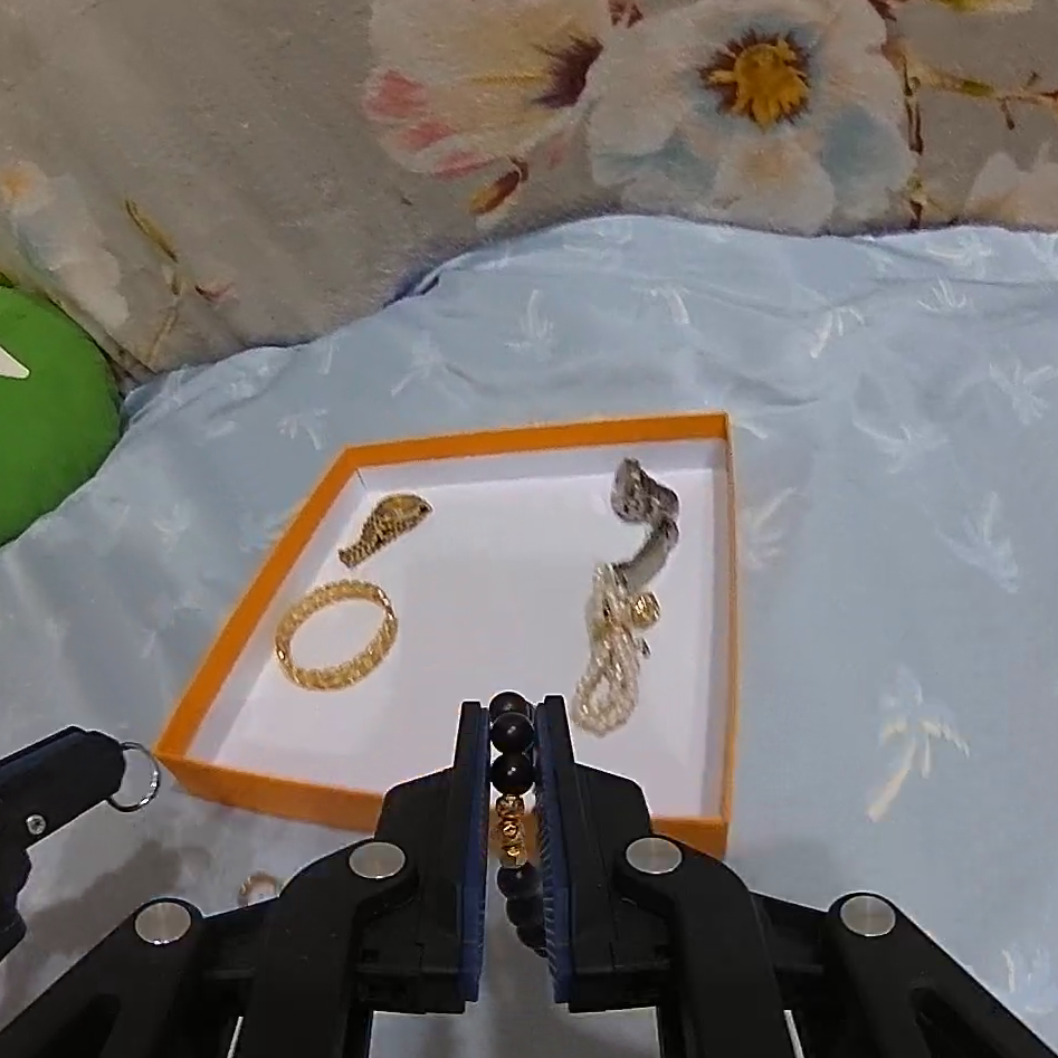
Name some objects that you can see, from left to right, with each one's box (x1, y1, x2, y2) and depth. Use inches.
- orange and white box: [155, 412, 737, 856], 11.9 in
- gold bangle: [274, 580, 398, 690], 11.1 in
- gold brooch: [339, 493, 431, 569], 13.7 in

